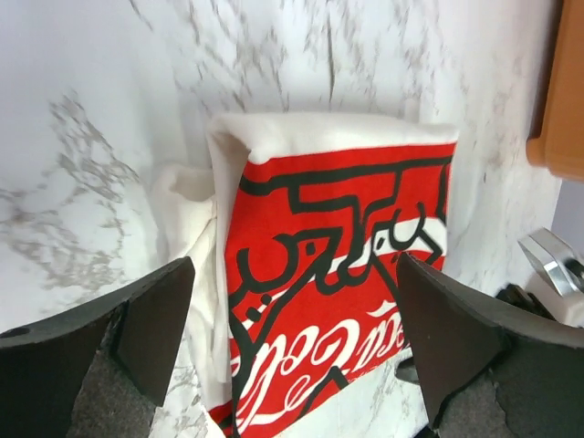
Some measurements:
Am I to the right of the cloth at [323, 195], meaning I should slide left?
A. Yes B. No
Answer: B
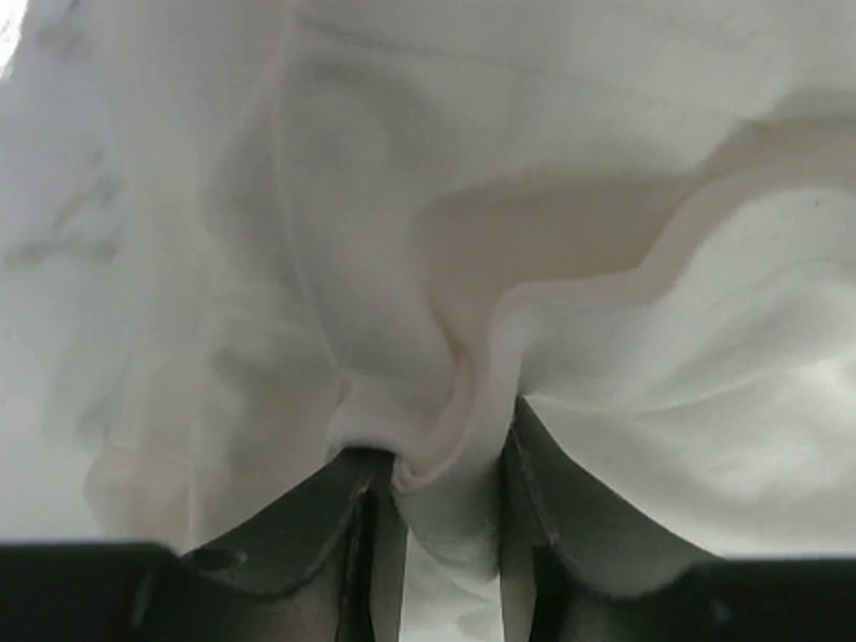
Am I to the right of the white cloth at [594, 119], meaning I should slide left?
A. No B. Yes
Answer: A
